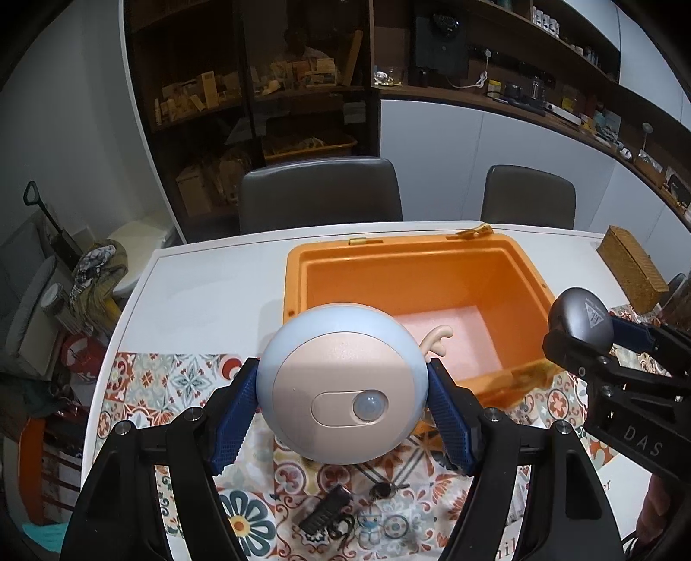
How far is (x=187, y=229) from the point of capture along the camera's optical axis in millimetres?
1027

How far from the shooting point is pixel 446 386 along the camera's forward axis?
0.302 feet

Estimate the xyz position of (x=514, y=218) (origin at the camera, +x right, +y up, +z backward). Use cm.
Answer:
(45.2, 19.7, -57.3)

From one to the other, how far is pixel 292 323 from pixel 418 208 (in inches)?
39.37

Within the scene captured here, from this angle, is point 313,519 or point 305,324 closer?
point 305,324

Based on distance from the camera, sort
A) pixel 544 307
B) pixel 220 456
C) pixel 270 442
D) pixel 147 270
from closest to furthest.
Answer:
pixel 220 456
pixel 544 307
pixel 270 442
pixel 147 270

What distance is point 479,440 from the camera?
2.54 inches

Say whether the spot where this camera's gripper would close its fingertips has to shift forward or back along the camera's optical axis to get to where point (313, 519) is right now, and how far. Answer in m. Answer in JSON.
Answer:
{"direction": "forward", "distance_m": 0.072}

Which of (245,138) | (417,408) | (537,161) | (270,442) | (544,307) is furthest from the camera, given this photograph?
(245,138)

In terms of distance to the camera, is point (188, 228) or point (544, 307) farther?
point (188, 228)

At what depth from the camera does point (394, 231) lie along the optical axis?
54.5 cm

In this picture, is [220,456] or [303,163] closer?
[220,456]

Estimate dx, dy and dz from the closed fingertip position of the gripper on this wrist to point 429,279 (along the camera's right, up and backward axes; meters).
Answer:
(0.114, 0.053, -0.205)

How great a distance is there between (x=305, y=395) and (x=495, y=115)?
3.543ft

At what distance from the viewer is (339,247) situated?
0.964 ft

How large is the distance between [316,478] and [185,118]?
1098 mm

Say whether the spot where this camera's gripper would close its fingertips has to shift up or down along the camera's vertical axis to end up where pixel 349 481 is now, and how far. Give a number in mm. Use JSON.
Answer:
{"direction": "down", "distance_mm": 183}

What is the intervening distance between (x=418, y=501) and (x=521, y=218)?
0.683m

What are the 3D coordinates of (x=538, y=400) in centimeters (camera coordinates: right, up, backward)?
(28.9, -15.8, -29.0)

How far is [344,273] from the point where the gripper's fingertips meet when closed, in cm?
19.2

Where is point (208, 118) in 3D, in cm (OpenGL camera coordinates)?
(-69.6, 91.3, -103.3)

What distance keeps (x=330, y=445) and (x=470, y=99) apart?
1.066m

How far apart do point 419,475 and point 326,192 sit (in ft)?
1.857

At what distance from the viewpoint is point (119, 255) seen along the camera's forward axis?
89.4 centimetres

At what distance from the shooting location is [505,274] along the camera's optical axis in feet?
1.009

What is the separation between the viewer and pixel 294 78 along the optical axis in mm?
740

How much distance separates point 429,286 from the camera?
1.134ft
